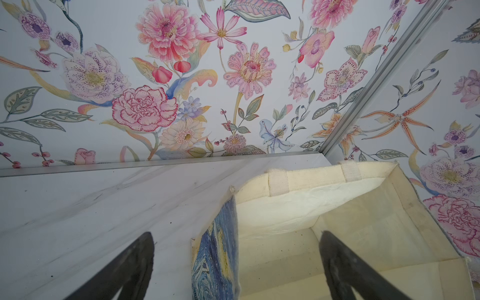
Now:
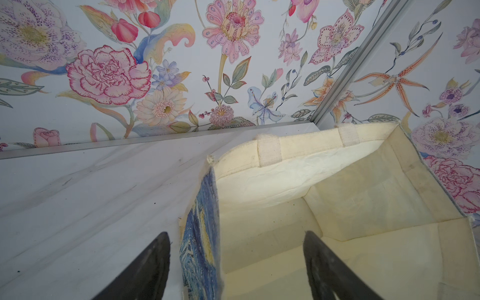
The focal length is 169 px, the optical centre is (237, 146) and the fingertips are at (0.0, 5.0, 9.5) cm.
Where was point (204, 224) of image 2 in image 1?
[222, 242]
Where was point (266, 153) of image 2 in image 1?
[275, 185]
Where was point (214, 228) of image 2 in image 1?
[234, 244]
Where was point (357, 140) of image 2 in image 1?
[359, 176]
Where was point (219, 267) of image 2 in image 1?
[236, 276]
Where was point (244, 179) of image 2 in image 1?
[256, 206]
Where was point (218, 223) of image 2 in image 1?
[237, 240]
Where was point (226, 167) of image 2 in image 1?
[242, 195]
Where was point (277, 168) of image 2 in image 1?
[284, 198]
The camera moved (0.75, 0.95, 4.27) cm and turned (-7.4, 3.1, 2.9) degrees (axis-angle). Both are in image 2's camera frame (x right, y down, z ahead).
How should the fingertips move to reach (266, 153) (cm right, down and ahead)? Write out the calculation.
Match in image 1: (275, 185)
Lens distortion: small
Without the rotation = (275, 185) rotated by (7.4, -3.1, -2.9) degrees = (266, 161)
Shift in y = 161 − 153 = 8 px, too small to triangulate
Depth by eye ≈ 18.2 cm
Right of the camera = (x − centre x) × depth / focal length = (266 − 237) × 18.2 / 169 = 3.1 cm
Down from the camera = (y − centre y) × depth / focal length = (153 − 146) × 18.2 / 169 = 0.8 cm
From the fingertips = (right, down, depth) − fingertips = (3.1, 0.8, 18.2) − (0.0, 5.0, 9.5) = (3.1, -4.2, 8.7) cm
Between the fingers? no
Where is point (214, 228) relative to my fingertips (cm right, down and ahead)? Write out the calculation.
Match in image 1: (234, 244)
Lens distortion: small
Without the rotation = (234, 244) rotated by (7.4, -3.1, -2.9) degrees = (229, 217)
Shift in x = 229 − 214 = 15 px
Pixels from centre = 229 − 237 = -8 px
Depth = (focal length × move right − pixels from centre × move ahead) / shift = (169 × 0.75 − (-8) × 4.27) / 15 = (126.75 − (-34.16)) / 15 = 160.91 / 15 = 10.7 cm
Right of the camera ≈ -1.5 cm
Down from the camera ≈ 4.9 cm
From the fingertips = (right, down, depth) − fingertips = (-1.5, 4.9, 10.7) − (0.0, 5.0, 9.5) = (-1.5, -0.1, 1.2) cm
Between the fingers? maybe
